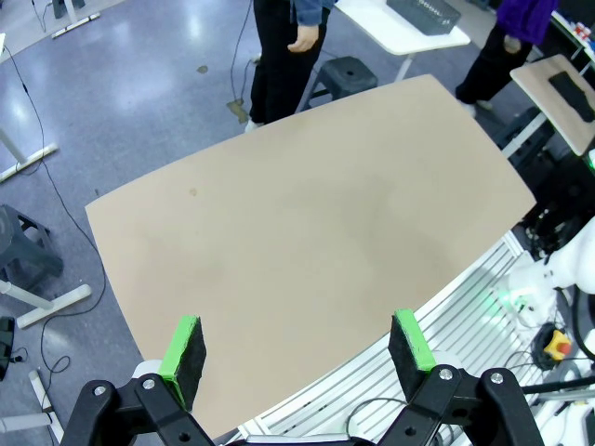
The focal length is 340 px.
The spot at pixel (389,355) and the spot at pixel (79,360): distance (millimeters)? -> I'd say 1414 mm.
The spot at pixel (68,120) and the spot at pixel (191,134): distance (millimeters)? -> I'd say 924 mm.
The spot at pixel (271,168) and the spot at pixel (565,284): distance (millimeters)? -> I'd say 884 mm.
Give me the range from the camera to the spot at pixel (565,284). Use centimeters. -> 72.9 cm.
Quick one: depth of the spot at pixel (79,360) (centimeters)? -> Close to 131.1 cm.
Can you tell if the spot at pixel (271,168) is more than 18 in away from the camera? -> yes
